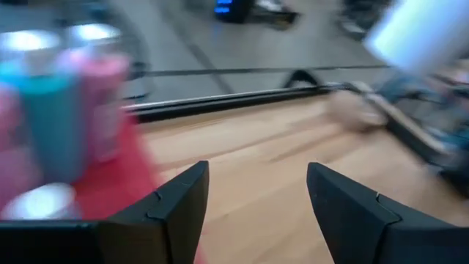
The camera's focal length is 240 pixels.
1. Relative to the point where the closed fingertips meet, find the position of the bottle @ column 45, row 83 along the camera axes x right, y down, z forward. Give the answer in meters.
[-0.158, -0.058, 0.072]
